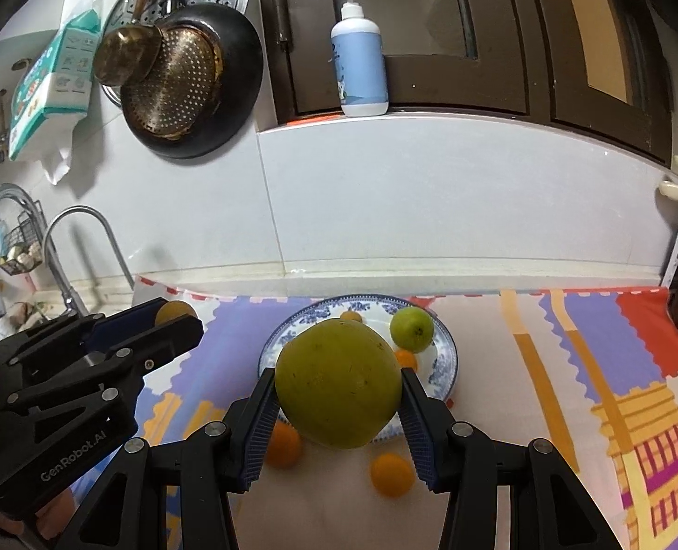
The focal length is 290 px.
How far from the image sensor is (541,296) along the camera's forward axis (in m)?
0.344

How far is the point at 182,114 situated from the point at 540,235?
0.488m

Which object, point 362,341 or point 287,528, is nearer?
point 362,341

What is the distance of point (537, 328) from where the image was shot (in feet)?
1.013

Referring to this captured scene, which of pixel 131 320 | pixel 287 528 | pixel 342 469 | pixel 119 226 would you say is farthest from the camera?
pixel 119 226

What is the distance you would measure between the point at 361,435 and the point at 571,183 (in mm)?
403

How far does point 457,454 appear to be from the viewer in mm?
61

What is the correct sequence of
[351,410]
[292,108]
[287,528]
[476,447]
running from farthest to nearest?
[292,108] > [287,528] > [351,410] > [476,447]

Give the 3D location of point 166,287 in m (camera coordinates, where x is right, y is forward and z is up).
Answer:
(-0.277, 0.401, -0.016)

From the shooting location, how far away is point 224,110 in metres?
0.275

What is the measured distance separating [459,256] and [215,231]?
35.0 centimetres

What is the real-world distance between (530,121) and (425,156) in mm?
195

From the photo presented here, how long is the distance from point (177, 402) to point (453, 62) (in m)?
0.558

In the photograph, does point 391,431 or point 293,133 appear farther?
point 293,133

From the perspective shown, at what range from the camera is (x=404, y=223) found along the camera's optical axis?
13.96 inches

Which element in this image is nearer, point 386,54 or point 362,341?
point 362,341

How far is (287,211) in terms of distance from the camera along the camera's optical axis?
1.209ft

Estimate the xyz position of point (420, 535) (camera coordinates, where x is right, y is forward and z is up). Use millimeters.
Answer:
(61, 139, -190)

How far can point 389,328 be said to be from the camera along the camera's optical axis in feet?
1.023

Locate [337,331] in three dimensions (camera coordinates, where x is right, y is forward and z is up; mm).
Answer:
(-1, 98, -19)

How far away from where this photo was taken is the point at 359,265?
1.292 ft

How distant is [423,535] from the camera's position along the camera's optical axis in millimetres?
139

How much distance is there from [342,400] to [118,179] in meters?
0.514
